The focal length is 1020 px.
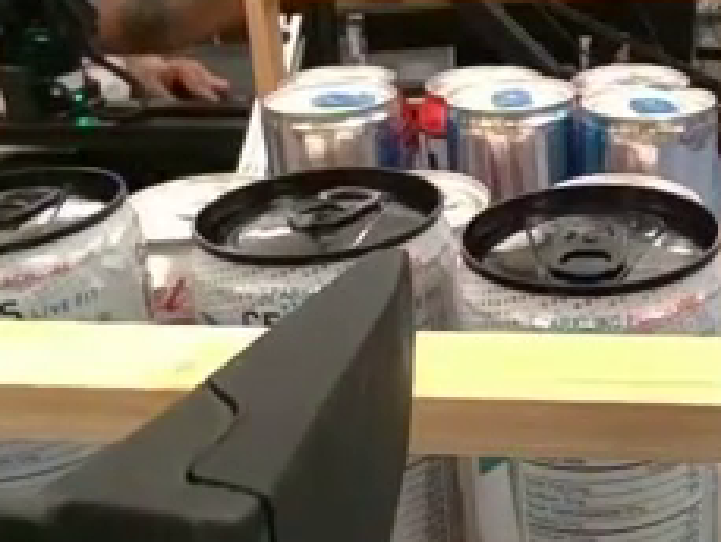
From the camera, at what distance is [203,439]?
0.076 m

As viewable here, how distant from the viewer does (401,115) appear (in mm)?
423

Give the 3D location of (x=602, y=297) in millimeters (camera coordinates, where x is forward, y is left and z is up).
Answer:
(185, -44, -5)

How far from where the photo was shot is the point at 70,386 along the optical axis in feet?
0.542

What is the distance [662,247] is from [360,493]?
5.20 inches

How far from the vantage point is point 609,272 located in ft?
0.648

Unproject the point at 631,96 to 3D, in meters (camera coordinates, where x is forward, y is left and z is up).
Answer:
(0.372, -0.101, 0.065)

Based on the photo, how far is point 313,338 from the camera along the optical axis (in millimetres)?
90

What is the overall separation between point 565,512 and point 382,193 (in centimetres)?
9.0

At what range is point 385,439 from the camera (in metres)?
0.096

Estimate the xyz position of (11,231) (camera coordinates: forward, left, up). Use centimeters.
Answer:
(22.6, 6.7, 0.9)

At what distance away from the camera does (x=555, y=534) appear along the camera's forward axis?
0.681 feet

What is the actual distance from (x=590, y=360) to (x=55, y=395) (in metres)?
0.079

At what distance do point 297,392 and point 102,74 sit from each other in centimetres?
91.0

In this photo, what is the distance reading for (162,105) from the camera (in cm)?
94.5

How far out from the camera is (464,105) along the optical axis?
15.29 inches
